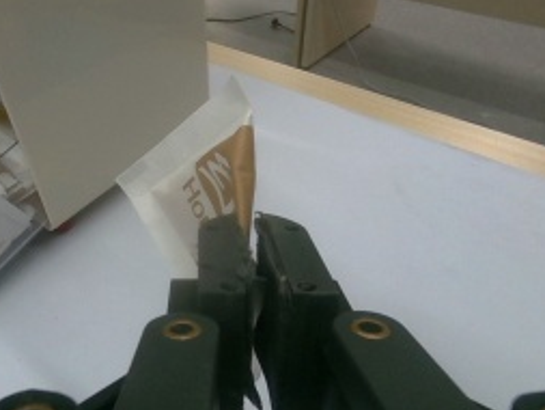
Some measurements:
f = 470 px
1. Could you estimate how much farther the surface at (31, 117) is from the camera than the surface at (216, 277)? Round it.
I'd say 0.14 m.
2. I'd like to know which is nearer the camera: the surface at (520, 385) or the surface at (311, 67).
The surface at (520, 385) is closer to the camera.
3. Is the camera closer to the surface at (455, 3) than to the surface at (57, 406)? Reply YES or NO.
NO
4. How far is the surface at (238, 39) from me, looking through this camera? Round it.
I'd estimate 1.94 m.
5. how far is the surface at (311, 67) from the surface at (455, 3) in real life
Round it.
I'd say 0.54 m.
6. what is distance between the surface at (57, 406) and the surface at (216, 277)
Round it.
Looks like 0.04 m.
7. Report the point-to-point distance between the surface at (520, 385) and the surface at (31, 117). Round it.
Straight line: 0.27 m.
